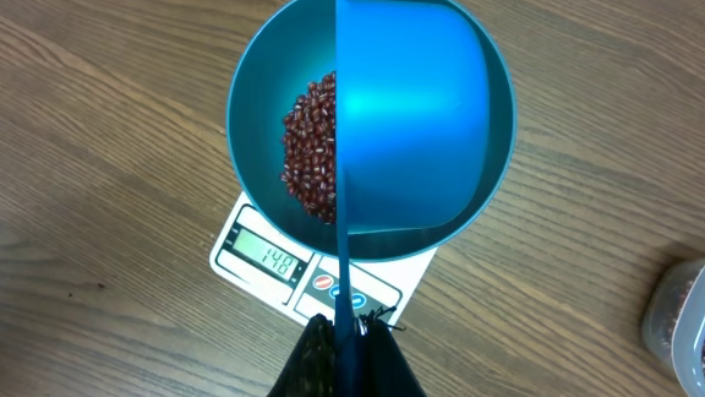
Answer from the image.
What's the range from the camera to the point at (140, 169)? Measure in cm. around 34.2cm
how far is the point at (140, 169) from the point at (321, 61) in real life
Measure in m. around 0.185m
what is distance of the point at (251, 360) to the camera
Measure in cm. around 32.6cm
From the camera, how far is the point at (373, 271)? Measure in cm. around 30.3cm
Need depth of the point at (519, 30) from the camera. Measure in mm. around 328mm
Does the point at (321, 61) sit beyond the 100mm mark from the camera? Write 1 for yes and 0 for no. 1
